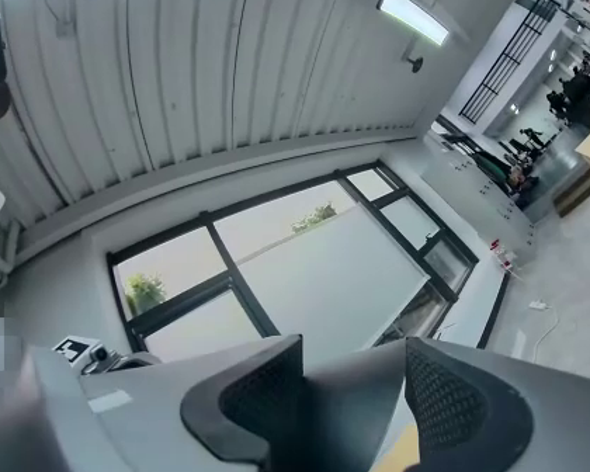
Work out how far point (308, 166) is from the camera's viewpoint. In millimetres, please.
That's 2374 mm.

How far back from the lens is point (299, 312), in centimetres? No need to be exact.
It's 171 cm away.

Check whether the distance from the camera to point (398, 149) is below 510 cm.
Yes.

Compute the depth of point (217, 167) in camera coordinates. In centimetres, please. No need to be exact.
Around 186 cm.

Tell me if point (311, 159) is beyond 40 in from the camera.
Yes.

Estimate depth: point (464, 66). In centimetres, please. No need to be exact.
Approximately 222 cm.

